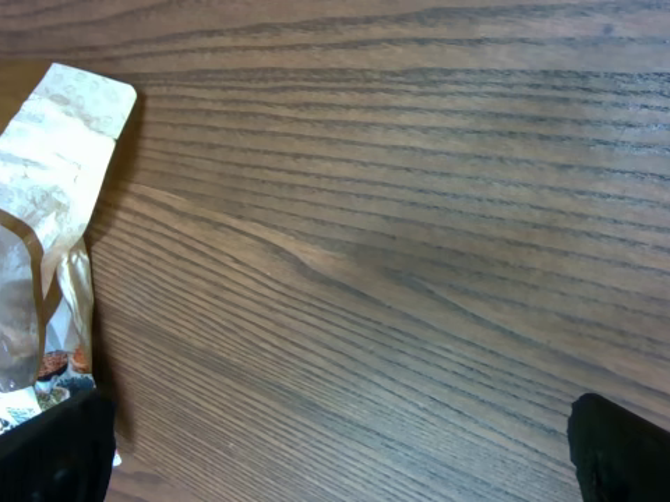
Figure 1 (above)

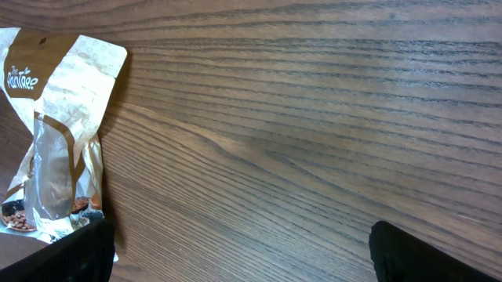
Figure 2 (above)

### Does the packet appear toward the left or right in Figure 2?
Left

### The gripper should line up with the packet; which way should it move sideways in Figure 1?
Left

